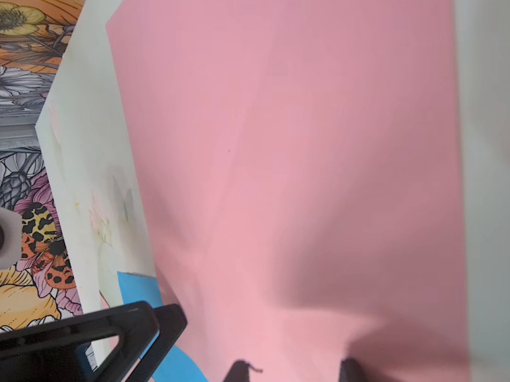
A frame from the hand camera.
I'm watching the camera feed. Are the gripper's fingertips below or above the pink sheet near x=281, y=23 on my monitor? Below.
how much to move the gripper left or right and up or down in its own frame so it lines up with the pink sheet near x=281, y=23 5 mm left; 87 mm up.
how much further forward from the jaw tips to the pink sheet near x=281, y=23 31 mm.
